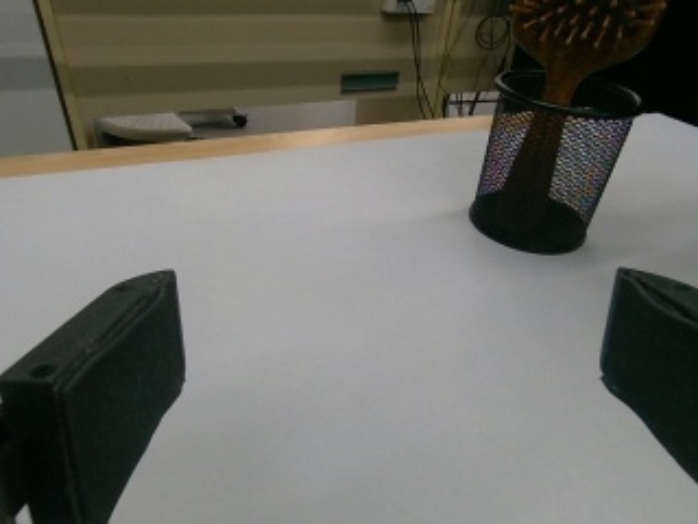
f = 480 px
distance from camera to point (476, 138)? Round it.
20 in.

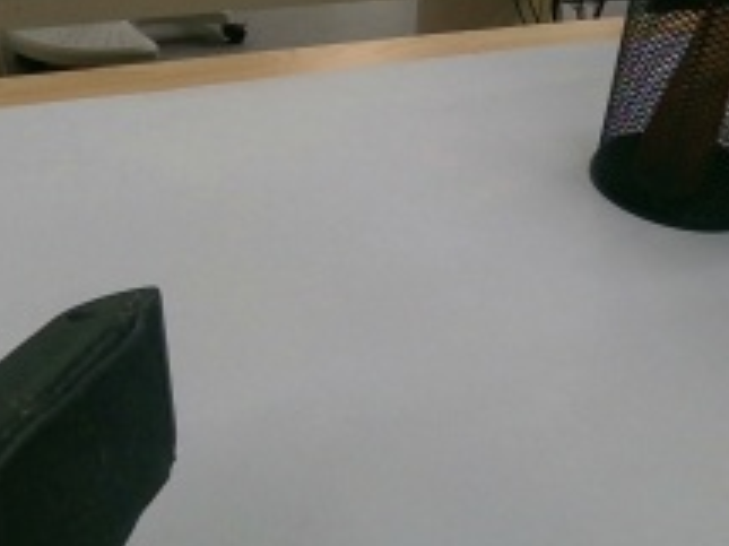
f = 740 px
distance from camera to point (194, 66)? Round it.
18 in.

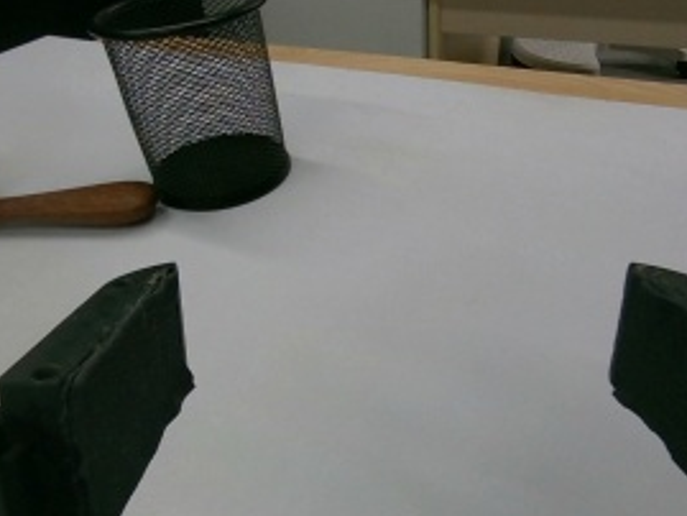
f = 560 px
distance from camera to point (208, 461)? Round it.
7 in.

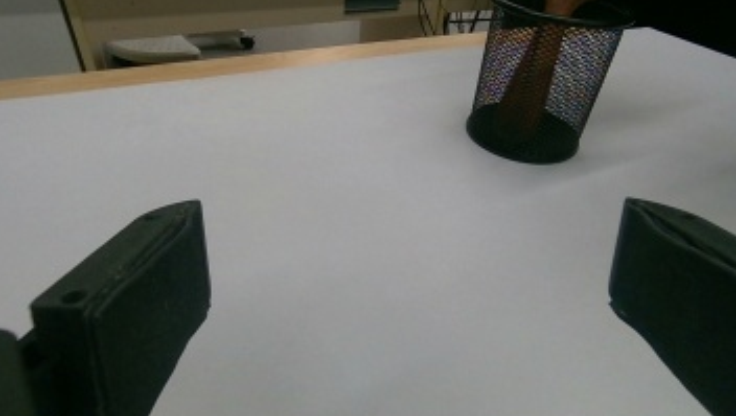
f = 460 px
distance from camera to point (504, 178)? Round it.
12 in.

